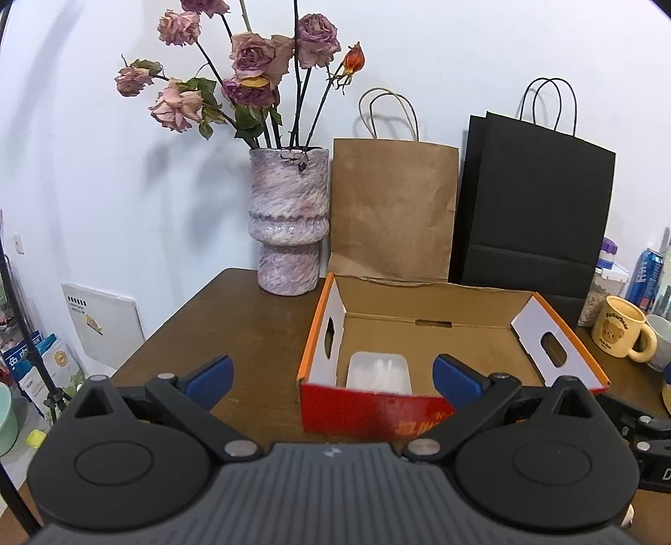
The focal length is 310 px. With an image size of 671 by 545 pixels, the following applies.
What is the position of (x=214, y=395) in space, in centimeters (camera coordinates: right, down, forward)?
(-5.0, 4.8, 11.7)

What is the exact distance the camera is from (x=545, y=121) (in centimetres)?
42.7

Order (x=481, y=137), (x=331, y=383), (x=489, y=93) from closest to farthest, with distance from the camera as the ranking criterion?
(x=331, y=383)
(x=481, y=137)
(x=489, y=93)

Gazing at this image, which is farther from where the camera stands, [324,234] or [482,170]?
[324,234]

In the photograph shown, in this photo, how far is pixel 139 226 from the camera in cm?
67.0

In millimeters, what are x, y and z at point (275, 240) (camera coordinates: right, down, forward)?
(-89, -60, 472)

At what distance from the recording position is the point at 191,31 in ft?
1.057

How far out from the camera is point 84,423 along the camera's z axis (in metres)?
0.053

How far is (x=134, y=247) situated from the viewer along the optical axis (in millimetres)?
700

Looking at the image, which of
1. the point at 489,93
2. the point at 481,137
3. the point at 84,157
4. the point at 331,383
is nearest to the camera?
the point at 331,383

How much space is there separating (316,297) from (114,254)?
0.627 metres

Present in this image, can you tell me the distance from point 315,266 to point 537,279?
0.382 meters

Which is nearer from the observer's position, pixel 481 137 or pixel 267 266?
pixel 481 137

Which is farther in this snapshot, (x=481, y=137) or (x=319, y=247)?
(x=319, y=247)

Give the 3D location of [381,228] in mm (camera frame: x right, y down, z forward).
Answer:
(77, -84, 501)

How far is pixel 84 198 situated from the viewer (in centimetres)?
66.9

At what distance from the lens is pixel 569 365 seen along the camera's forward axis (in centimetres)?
30.2

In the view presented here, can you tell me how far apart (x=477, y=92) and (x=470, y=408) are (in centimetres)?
55.6

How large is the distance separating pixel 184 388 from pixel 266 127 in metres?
0.414

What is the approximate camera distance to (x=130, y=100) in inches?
21.13

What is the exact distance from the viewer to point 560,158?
0.359 metres

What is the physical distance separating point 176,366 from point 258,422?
140mm

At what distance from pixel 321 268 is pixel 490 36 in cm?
55.7
